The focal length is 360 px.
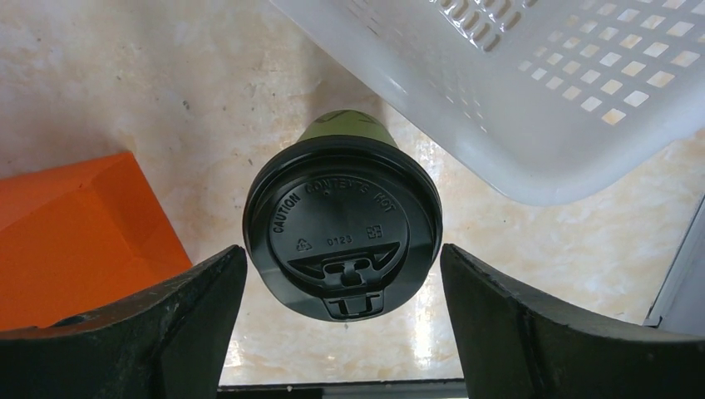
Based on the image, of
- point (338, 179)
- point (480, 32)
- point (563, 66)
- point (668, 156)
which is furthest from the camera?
point (668, 156)

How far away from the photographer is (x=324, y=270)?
16.2 centimetres

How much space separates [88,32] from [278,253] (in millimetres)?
195

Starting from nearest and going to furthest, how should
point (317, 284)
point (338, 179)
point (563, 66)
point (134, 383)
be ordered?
point (134, 383) < point (338, 179) < point (317, 284) < point (563, 66)

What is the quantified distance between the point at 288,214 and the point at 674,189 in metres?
0.298

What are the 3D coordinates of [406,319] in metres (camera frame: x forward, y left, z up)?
(0.339, -0.050, -0.111)

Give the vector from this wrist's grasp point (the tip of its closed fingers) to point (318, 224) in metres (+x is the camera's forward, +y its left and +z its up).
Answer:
(0.001, 0.010, 0.011)

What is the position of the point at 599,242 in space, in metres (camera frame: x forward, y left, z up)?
(0.295, -0.205, -0.033)

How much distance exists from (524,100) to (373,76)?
4.01 inches

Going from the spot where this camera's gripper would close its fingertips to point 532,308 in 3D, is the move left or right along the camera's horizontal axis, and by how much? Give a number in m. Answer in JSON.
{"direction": "right", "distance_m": 0.046}

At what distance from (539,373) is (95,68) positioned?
0.942 ft

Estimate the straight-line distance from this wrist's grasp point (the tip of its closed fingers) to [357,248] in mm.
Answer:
9

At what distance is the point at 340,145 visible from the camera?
141 mm

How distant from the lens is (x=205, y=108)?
244 millimetres

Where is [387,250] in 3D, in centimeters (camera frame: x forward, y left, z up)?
(15.5, -1.5, -2.1)

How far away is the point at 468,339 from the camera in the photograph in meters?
0.115

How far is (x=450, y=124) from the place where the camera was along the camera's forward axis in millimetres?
140

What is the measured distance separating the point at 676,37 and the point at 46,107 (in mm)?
359

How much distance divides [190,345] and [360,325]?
265mm

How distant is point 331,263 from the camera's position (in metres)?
0.160

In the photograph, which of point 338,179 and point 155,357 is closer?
point 155,357

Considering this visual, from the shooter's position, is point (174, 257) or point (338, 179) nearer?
point (338, 179)

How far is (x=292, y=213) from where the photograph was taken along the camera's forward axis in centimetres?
14.7

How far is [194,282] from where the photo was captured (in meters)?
0.099

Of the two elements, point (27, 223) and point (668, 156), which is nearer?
point (27, 223)

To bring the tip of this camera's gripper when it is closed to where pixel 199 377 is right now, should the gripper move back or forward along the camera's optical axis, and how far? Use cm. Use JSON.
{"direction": "back", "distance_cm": 4.7}

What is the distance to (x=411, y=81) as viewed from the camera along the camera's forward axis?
133mm
